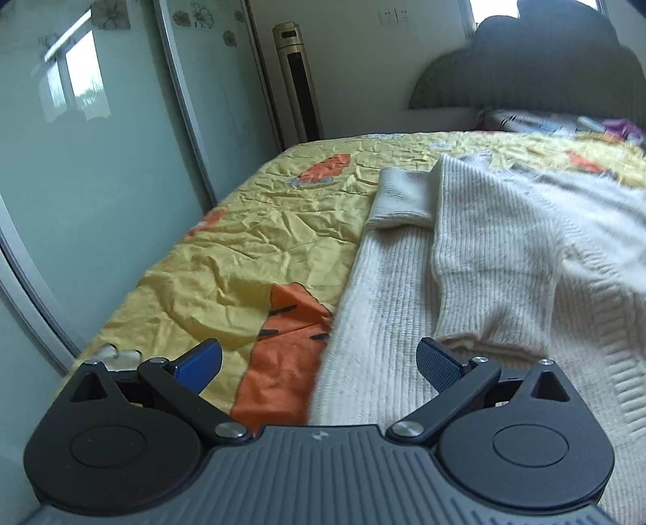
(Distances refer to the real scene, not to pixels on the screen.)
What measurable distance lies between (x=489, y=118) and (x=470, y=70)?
32.0 cm

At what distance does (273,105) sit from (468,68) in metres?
1.063

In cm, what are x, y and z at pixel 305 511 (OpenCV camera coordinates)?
(-0.2, 4.0, 3.7)

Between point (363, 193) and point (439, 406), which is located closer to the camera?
point (439, 406)

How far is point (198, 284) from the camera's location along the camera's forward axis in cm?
30.5

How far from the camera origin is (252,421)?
0.549 ft

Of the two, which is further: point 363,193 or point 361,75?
point 361,75

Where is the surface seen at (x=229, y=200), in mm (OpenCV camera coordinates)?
(-160, -119, 510)

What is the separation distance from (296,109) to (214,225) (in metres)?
1.101

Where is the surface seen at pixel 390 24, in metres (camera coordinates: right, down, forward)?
(0.354, -1.217, 1.118)

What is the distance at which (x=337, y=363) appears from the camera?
0.179 metres

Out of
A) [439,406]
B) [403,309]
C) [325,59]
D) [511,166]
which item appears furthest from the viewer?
[325,59]

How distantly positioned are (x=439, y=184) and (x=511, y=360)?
211mm

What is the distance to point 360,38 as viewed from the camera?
3.903ft

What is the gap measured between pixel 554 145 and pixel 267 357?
0.832 meters

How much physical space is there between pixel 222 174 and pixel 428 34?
123.0 centimetres

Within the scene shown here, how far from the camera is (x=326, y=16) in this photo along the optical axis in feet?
3.752

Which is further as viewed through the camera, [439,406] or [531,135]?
[531,135]

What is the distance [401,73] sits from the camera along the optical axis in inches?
49.52

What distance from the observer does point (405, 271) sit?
24.5 cm

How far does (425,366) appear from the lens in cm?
12.2

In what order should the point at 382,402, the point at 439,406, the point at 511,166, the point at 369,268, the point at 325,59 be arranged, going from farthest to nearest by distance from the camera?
1. the point at 325,59
2. the point at 511,166
3. the point at 369,268
4. the point at 382,402
5. the point at 439,406

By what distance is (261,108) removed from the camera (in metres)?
1.360
